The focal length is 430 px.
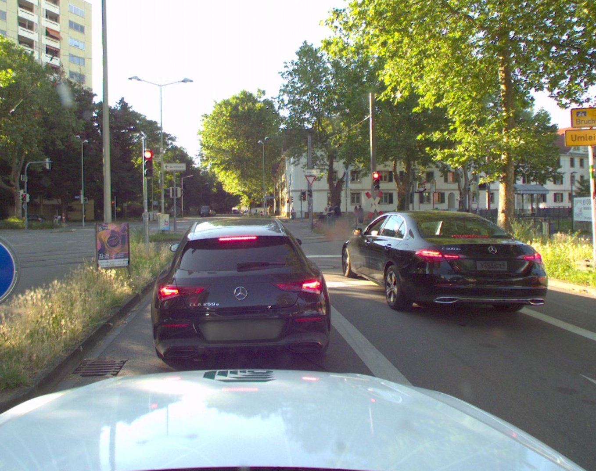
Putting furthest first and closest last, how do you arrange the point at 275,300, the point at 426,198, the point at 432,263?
the point at 426,198, the point at 432,263, the point at 275,300

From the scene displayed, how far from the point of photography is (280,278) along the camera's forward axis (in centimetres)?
391

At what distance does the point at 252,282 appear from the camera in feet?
12.2

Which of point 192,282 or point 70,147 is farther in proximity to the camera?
point 70,147

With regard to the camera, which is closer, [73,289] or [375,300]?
[73,289]

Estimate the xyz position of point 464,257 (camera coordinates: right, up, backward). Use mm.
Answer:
(2009, -258, -5760)

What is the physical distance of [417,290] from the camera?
5990 millimetres

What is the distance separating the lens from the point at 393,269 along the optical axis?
6.58m

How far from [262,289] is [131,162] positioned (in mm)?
60949

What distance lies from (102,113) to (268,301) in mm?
6227

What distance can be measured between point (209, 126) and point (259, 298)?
62786 millimetres

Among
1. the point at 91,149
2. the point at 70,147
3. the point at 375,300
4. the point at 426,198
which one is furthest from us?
the point at 426,198

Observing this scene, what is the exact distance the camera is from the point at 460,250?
18.8 ft

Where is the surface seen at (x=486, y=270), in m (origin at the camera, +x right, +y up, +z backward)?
(2.28, -0.41, -5.80)

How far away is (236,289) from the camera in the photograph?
362 cm

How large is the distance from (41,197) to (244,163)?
32742 mm

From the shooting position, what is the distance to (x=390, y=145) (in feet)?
108

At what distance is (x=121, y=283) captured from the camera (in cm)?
663

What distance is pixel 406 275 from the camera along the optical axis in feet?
19.9

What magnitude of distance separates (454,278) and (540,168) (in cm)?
5551

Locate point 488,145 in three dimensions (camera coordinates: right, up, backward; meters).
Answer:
(6.16, 3.02, -15.21)

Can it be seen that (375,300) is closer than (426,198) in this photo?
Yes

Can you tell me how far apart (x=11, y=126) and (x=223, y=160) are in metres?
31.8
